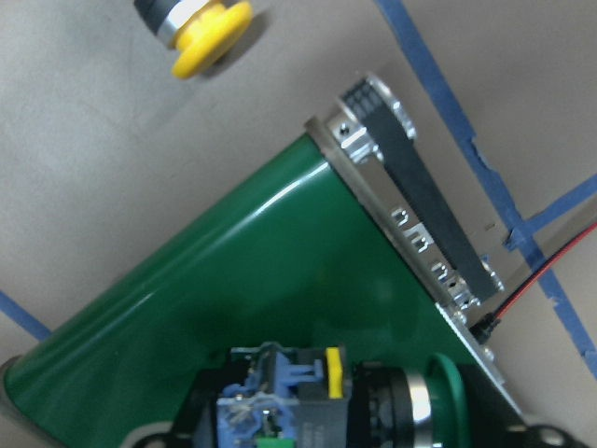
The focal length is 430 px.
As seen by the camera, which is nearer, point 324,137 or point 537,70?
point 324,137

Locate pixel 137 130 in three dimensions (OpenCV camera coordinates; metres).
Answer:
(-0.074, -0.043, 0.196)

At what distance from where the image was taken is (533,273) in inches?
9.56

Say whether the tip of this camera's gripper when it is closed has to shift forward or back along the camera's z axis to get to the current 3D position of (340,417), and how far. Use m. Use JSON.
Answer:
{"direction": "back", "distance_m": 0.029}

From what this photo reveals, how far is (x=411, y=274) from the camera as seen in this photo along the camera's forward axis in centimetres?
15.3

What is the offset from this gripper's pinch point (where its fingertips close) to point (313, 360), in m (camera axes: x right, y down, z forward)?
(-0.008, -0.012, -0.016)

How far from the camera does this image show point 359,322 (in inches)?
6.26

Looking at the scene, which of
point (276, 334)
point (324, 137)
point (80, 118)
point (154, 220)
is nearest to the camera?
point (324, 137)

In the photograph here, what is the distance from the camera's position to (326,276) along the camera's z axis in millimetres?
151

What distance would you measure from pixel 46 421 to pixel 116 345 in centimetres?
4.5

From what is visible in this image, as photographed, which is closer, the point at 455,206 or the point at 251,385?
the point at 251,385

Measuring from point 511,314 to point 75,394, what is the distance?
0.746 ft

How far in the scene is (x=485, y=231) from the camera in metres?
0.231

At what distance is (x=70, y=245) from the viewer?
0.215 meters

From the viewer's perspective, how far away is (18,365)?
0.164m

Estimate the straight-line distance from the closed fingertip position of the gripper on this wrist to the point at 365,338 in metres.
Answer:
0.019

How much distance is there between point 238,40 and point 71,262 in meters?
0.137

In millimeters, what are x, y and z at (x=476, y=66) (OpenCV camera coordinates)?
(80, -73, 197)

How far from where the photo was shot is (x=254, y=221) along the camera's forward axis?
141mm

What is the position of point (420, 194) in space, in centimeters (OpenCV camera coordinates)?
(4.1, -1.1, 15.1)

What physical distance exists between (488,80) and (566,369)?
0.631 ft

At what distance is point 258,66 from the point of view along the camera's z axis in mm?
190

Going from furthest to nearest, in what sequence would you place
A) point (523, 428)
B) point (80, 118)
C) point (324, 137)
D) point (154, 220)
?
point (154, 220) > point (80, 118) > point (324, 137) > point (523, 428)

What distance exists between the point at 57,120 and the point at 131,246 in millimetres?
67

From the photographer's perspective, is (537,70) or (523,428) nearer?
(523,428)

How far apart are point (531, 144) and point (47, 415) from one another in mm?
244

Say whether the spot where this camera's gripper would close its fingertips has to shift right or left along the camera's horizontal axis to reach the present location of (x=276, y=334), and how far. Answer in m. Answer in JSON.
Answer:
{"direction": "left", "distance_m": 0.021}
